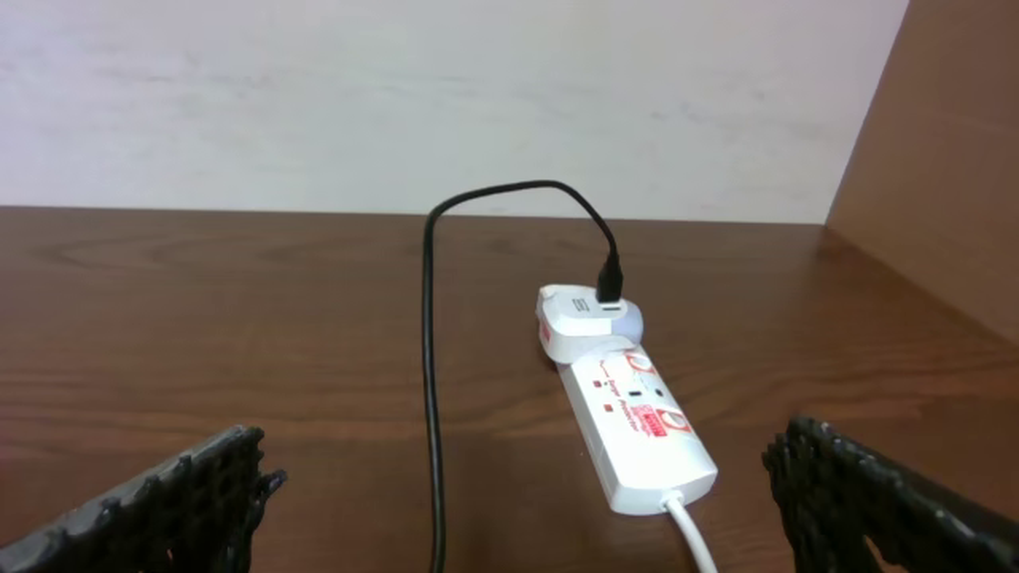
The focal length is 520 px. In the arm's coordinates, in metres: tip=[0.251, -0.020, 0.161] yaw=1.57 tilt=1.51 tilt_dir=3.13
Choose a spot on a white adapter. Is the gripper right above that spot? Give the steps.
White adapter: pixel (656, 468)
Going straight down, the gripper lands: below the picture
Offset right in the picture: about 0.092 m
Offset up in the picture: about 0.132 m
Picture right, in the arm's axes = (cos(yaw), sin(yaw)) = (cos(1.57), sin(1.57)) = (0.001, 1.000)
Picture up, in the arm's axes = (-sin(yaw), cos(yaw)) = (-1.000, 0.001)
Move = offset right * picture right + offset up * picture up = 0.092 * (0.001, 1.000) + 0.132 * (-1.000, 0.001) = (-0.132, 0.092) m
Goal = tip + move = (0.251, -0.020) + (-0.132, 0.092) = (0.119, 0.072) m
Distance to move = sqrt((-0.132)^2 + 0.092^2) = 0.161 m
Lined up (within 0.02 m)? 0.161 >= 0.02, so no
